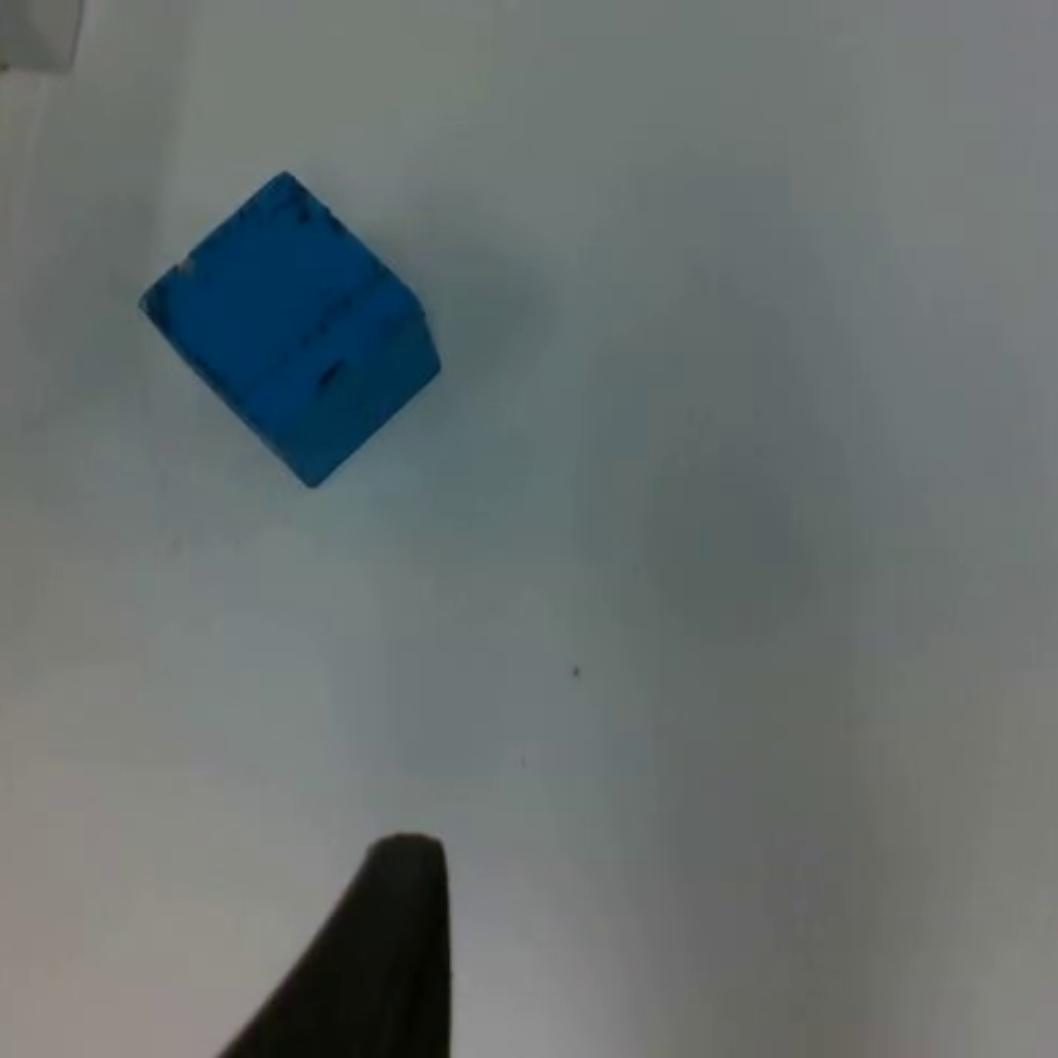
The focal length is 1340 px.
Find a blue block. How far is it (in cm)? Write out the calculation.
Position in the image: (289, 318)
Opposite edges: (212, 235), (386, 419)
Size in pixels = √((386 - 212)² + (419 - 235)²) = 253 px
Physical size ≈ 6.4 cm
Distance from the camera = focal length · physical size / size in pixels = 1340 · 6.4 / 253 = 33.9 cm
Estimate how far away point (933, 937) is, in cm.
32.6
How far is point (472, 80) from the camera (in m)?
0.386
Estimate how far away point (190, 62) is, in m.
0.392
